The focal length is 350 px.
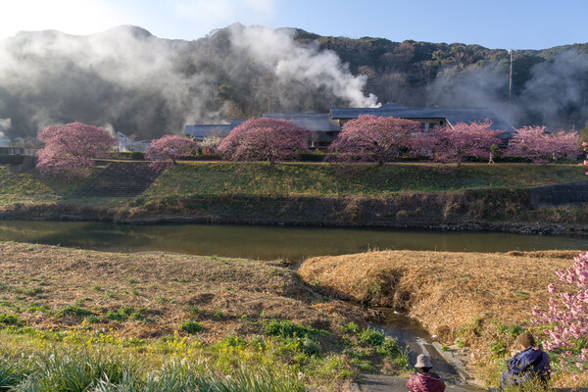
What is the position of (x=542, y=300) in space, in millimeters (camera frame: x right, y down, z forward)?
(5796, 2435, 8148)

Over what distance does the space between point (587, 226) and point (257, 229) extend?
66.4 ft

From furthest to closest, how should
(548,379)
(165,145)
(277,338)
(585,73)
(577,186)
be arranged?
1. (585,73)
2. (165,145)
3. (577,186)
4. (277,338)
5. (548,379)

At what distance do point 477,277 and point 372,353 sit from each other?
5197 millimetres

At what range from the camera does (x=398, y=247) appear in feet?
59.0

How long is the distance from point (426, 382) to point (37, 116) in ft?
313

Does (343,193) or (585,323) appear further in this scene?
(343,193)

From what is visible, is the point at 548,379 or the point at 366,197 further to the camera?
the point at 366,197

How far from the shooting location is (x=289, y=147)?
3353cm

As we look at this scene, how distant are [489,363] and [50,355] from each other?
676cm

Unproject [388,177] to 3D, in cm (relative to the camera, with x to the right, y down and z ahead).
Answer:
(781, -150, 2884)

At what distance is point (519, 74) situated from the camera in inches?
2766

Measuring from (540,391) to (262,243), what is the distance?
15.8 meters

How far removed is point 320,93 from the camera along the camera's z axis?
7819 cm

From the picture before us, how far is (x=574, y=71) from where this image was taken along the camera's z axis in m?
69.5

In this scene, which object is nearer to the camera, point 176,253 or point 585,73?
point 176,253

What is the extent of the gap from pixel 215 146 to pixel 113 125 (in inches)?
2027

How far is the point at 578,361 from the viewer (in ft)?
16.3

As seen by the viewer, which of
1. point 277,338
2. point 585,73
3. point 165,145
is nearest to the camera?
point 277,338

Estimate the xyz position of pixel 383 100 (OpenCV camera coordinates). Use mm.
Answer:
(19495, -20774, 75938)

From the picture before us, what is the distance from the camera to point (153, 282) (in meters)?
9.70

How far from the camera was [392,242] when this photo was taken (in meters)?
19.2

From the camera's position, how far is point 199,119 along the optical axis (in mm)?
78000
